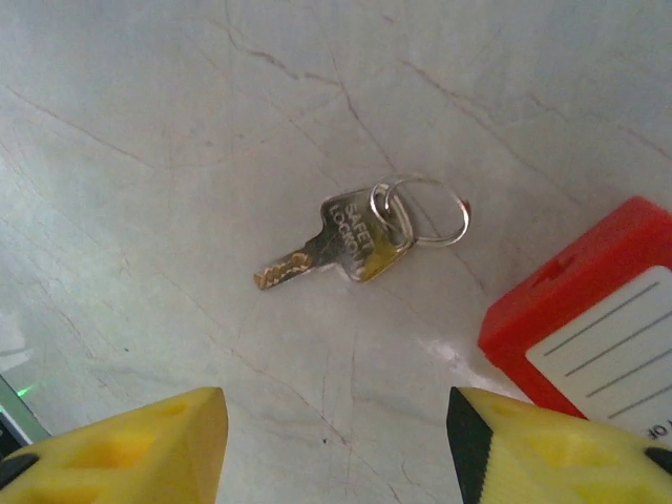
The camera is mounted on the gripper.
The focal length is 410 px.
Input: What depth does the camera see the point at x=253, y=316 at?
A) 8.6 inches
B) 14.4 inches
C) 3.1 inches
D) 5.2 inches
Output: D)
Input: I wonder if the point at x=479, y=191 is further away from the camera than the point at x=226, y=482.
A) Yes
B) No
Output: B)
Input: I'm trying to figure out how much farther back the point at x=240, y=366 is than the point at x=379, y=74. Any idea?
A) 1.8 inches
B) 0.9 inches
Output: A)
Input: Find the distance between the point at x=181, y=253 and the camera.
A) 3.1 inches
B) 5.5 inches
C) 9.9 inches
D) 17.8 inches
Output: B)
Input: How far back from the lens is the point at x=233, y=313?
A) 5.3 inches
B) 8.6 inches
C) 2.0 inches
D) 3.3 inches
Output: A)
